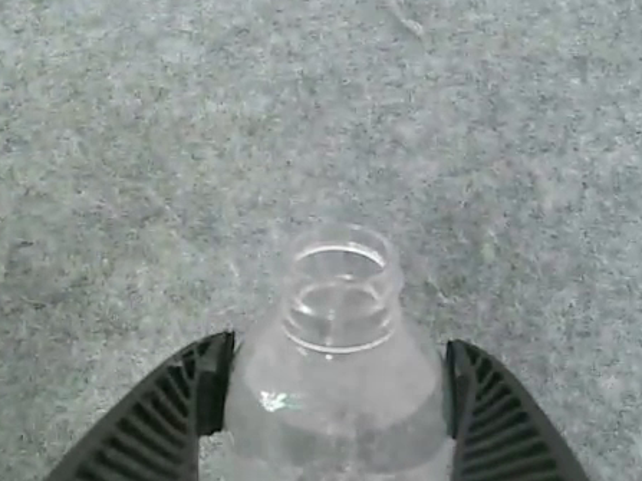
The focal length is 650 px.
Query: Less than 12 cm from the camera: is that where the point at [19, 329] is?
Result: no
Query: Less than 57 cm from the camera: is that where the point at [500, 260] is?
Result: yes
Query: Less than 11 cm from the camera: is that where the point at [76, 203] is?
Result: no
Query: Less than 10 cm from the camera: is that where the point at [220, 320] is?
Result: no
Query: Less than 41 cm from the camera: is that where the point at [223, 139] is?
Result: yes
